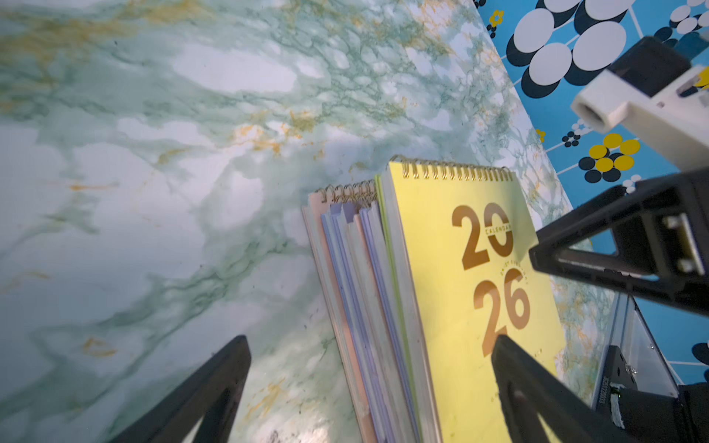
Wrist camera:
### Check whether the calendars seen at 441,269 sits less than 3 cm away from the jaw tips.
No.

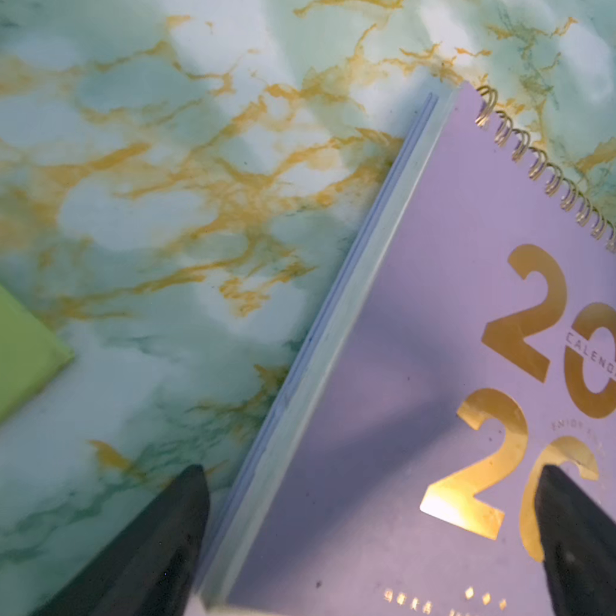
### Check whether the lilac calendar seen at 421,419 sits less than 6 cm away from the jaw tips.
Yes.

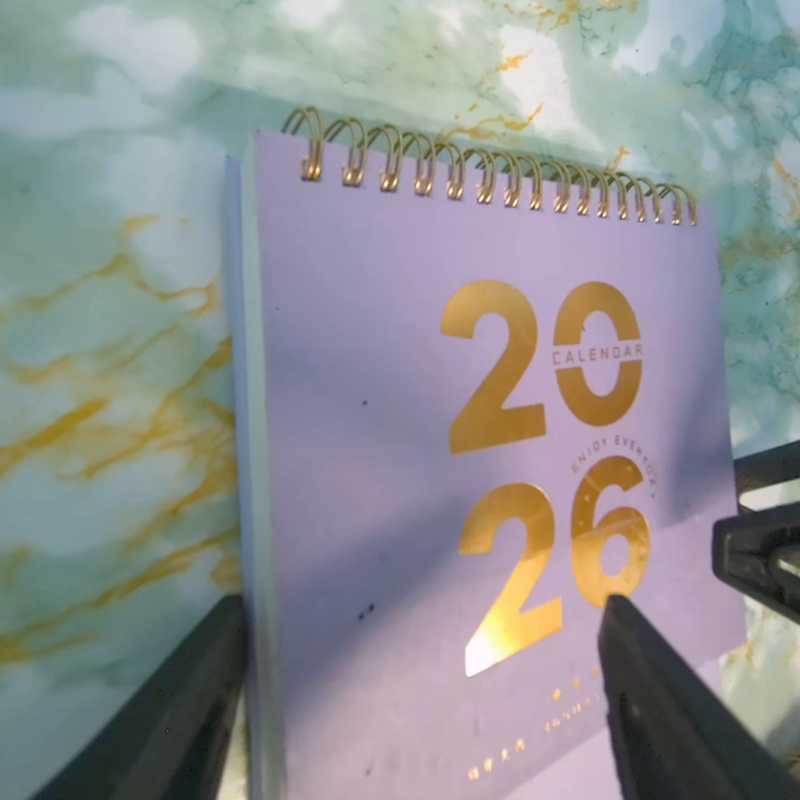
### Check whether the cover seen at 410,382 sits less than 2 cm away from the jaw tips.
No.

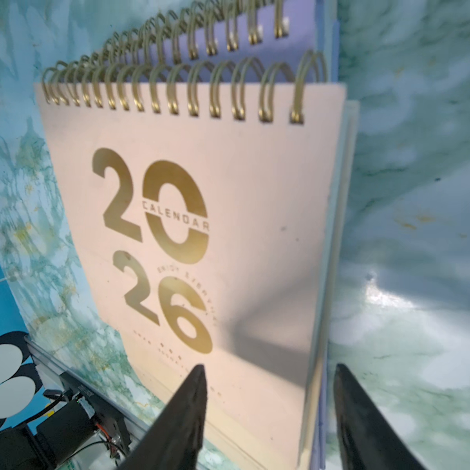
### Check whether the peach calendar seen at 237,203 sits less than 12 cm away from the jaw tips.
Yes.

